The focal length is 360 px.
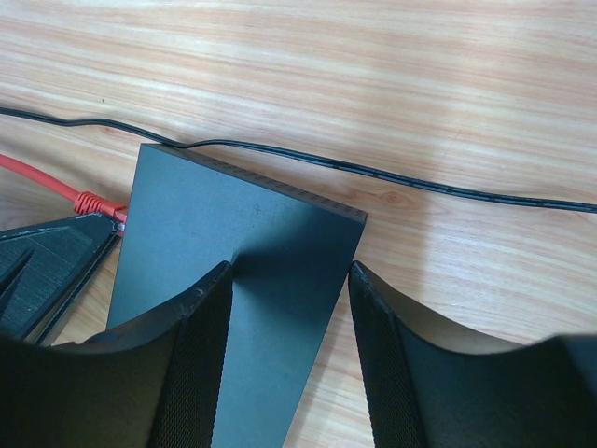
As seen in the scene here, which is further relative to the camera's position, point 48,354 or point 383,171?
point 383,171

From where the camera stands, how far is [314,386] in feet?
0.593

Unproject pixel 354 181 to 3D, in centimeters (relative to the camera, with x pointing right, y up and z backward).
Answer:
(2.6, 1.8, -15.7)

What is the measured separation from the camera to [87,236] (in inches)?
6.48

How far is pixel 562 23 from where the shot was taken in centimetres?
12.8

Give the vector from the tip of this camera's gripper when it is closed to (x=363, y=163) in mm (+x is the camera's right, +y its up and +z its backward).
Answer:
(31, 45, -6)

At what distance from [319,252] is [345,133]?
0.053 metres

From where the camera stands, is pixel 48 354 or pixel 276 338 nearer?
pixel 48 354

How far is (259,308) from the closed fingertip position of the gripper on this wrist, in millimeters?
20

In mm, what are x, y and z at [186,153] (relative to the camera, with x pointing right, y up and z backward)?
(-48, 30, -159)

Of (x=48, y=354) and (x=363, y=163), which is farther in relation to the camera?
(x=363, y=163)

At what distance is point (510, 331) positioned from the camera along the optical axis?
153 mm

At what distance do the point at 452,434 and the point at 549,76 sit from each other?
13.3 centimetres

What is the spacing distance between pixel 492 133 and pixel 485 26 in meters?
0.039

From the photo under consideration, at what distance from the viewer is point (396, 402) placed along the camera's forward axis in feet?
0.272

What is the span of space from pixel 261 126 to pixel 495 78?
96mm

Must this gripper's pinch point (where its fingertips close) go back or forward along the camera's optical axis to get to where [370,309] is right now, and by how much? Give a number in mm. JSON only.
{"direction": "back", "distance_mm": 40}

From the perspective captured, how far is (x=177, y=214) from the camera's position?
152mm

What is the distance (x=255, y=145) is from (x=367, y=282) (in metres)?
0.083

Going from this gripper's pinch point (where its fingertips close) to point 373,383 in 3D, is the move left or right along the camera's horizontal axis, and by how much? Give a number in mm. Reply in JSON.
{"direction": "right", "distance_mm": 25}

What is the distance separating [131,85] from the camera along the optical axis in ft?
0.572

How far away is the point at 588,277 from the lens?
142mm

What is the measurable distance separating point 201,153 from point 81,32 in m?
0.086

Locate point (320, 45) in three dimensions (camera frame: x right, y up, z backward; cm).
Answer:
(1.1, 7.4, -15.0)

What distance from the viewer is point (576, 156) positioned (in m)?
0.135
